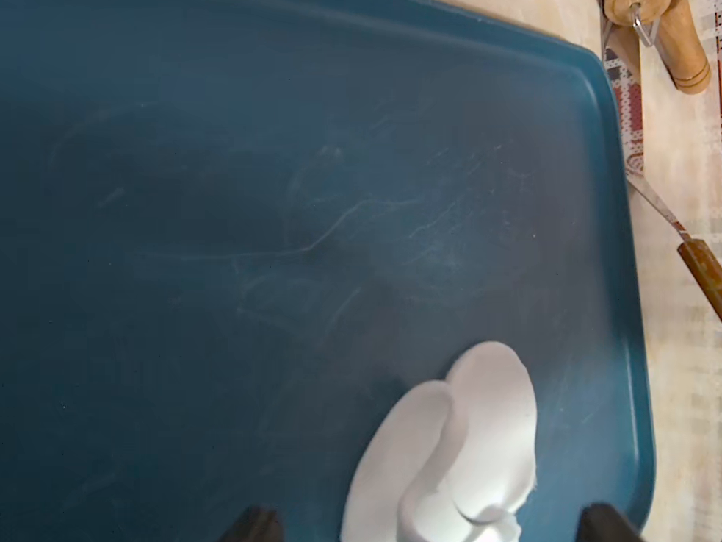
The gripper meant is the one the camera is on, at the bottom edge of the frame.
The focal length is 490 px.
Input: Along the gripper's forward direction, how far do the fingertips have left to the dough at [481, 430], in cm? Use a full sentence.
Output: Along the gripper's pointing direction, the dough at [481, 430] lies ahead of the fingertips by 7.8 centimetres.
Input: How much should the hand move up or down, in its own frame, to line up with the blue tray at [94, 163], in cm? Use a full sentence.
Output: The up/down move of the end effector in its own frame that lines it up with the blue tray at [94, 163] is 5.8 centimetres up.
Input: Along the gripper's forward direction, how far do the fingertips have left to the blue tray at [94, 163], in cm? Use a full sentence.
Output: Along the gripper's pointing direction, the blue tray at [94, 163] lies ahead of the fingertips by 3.7 centimetres.
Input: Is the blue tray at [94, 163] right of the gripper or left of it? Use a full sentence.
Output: The side of the gripper that the blue tray at [94, 163] is on is the left.
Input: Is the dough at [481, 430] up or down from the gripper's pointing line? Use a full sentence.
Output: In the gripper's frame, the vertical direction toward the dough at [481, 430] is down.
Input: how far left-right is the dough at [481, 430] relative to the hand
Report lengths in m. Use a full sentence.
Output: To be in line with the dough at [481, 430], the fingertips should slide 0.022 metres right.
